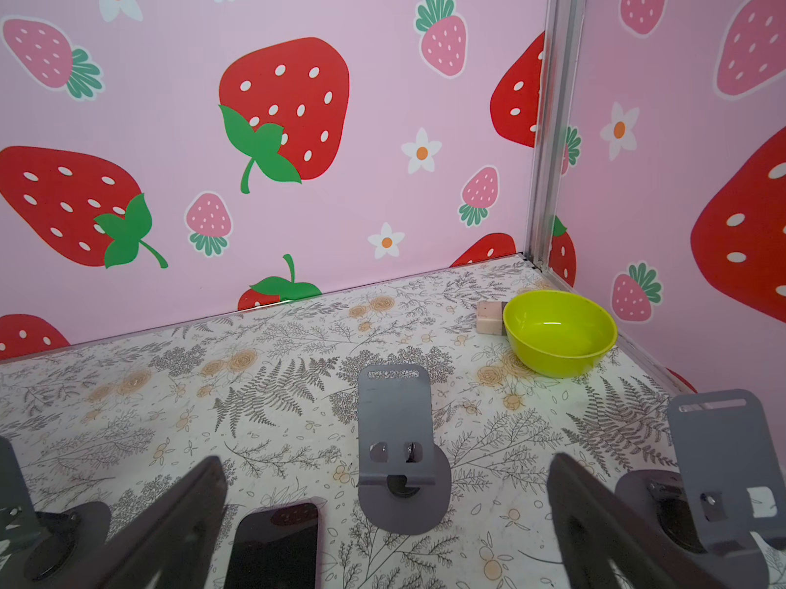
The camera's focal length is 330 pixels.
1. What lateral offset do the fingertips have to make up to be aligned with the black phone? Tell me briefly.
About 8.7 centimeters to the left, I think.
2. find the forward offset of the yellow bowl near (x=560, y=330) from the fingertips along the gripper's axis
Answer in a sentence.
I'd say 27.7 centimeters.
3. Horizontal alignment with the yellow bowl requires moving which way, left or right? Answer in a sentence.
I'd say right.
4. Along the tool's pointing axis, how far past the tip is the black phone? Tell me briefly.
Approx. 7.9 centimeters.
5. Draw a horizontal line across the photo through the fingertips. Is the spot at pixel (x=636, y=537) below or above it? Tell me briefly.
The spot at pixel (x=636, y=537) appears below the fingertips in the photo.
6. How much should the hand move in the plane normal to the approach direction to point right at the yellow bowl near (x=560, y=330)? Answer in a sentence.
Go 21.9 centimeters to the right and 14.1 centimeters down.
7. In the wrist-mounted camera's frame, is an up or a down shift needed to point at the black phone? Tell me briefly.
Down, as the camera sees it.
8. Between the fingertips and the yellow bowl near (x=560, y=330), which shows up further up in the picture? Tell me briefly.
In the picture, the yellow bowl near (x=560, y=330) appears further up.
